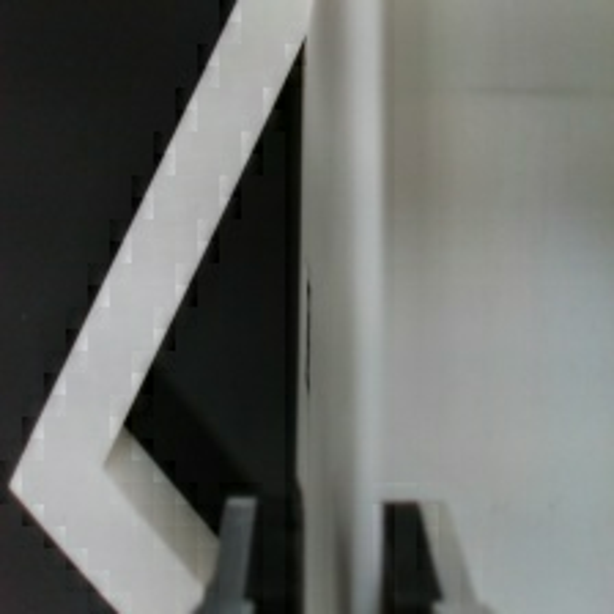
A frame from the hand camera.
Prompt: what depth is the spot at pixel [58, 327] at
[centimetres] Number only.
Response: 16.5

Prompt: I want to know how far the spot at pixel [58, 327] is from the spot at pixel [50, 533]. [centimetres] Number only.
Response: 4.3

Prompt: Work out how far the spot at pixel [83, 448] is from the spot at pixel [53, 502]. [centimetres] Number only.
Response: 1.5

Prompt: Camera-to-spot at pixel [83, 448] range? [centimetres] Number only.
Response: 15.0

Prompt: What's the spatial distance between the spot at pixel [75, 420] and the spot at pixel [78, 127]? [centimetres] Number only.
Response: 6.1

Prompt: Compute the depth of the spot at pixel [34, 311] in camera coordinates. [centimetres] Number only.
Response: 16.3

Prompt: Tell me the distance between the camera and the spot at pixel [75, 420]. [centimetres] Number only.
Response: 14.8

